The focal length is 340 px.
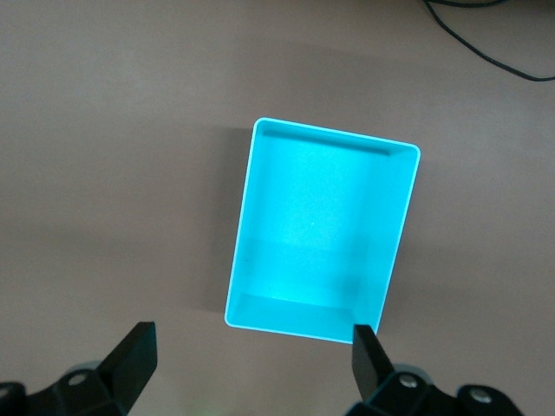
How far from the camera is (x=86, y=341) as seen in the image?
0.624 m

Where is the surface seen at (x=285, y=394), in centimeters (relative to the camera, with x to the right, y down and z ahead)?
(1.2, 36.1, 64.8)

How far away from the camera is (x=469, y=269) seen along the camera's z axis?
23.99 inches

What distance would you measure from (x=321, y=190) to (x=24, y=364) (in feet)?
2.118

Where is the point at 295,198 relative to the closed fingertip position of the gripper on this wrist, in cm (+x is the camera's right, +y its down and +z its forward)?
(3.8, -7.9, 41.6)

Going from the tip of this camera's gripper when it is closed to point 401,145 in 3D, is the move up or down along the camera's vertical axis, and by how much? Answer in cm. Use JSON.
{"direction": "up", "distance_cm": 15.4}

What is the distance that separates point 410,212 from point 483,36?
30.9cm

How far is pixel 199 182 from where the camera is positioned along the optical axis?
0.576 metres

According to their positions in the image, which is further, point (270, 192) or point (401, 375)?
point (270, 192)

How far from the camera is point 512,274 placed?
2.010 feet

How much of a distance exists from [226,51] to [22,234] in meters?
0.477

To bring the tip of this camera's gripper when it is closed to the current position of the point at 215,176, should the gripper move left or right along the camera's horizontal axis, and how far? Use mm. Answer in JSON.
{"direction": "left", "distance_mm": 99}

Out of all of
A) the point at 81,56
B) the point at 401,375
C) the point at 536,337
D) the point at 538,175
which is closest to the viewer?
the point at 401,375

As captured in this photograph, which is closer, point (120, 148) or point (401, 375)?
point (401, 375)

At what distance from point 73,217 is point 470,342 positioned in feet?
2.512

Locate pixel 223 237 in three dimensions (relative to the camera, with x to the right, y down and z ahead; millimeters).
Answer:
(-99, 49, 593)

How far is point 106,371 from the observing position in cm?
11.3

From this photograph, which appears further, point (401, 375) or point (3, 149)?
point (3, 149)

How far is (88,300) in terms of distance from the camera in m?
0.610

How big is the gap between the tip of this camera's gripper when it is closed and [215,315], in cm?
48.7

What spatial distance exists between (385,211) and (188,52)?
415mm

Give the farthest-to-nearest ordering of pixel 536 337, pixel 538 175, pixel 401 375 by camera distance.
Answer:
pixel 536 337 → pixel 538 175 → pixel 401 375

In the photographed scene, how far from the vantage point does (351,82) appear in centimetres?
55.1

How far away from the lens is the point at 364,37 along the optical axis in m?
0.540

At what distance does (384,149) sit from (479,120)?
0.174m

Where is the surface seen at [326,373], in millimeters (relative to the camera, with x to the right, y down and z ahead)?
(90, 317, 641)

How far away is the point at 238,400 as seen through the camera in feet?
2.132
